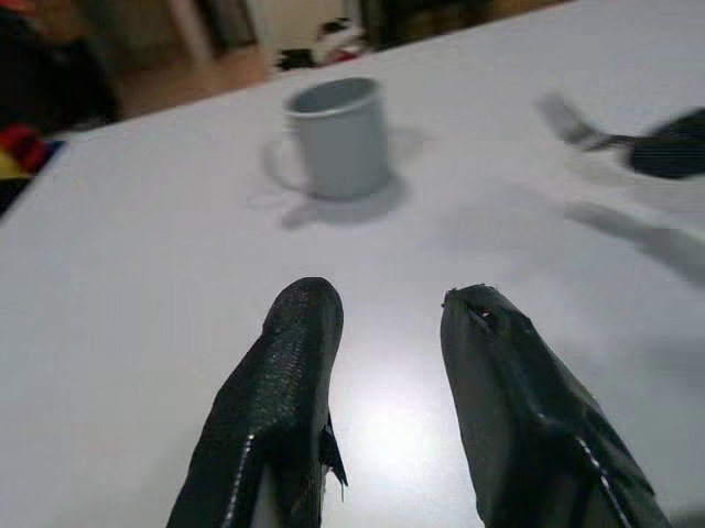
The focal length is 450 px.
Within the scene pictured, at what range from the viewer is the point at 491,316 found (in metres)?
0.074

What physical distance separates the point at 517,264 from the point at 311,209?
0.181 meters

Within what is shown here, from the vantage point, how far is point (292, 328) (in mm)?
71

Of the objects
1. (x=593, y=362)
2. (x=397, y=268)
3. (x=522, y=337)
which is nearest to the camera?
(x=522, y=337)

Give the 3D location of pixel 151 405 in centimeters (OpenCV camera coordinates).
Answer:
(-11.8, 8.2, 25.8)

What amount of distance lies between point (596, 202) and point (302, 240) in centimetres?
21.7

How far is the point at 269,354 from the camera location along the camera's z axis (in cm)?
6.6

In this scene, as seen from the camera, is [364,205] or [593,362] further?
[364,205]

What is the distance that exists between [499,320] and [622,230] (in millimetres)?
262

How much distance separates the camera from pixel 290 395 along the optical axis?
0.060 m

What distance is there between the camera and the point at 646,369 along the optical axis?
21.0 centimetres

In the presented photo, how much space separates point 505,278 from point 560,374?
221 millimetres

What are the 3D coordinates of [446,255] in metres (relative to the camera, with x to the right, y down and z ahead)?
(0.062, -0.006, 0.305)

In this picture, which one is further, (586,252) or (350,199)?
(350,199)

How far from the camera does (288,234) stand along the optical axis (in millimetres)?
366

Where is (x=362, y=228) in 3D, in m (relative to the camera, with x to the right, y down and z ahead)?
(0.006, -0.028, 0.351)

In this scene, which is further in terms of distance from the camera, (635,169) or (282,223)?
(282,223)

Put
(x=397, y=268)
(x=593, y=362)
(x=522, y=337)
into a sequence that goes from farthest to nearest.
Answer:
(x=397, y=268) > (x=593, y=362) > (x=522, y=337)

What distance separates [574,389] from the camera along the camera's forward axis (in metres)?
0.063

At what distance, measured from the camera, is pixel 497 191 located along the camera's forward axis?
34.9cm

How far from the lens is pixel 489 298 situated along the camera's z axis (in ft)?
0.251

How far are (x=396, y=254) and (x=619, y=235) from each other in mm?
144

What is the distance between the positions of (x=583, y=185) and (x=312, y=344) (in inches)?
12.65
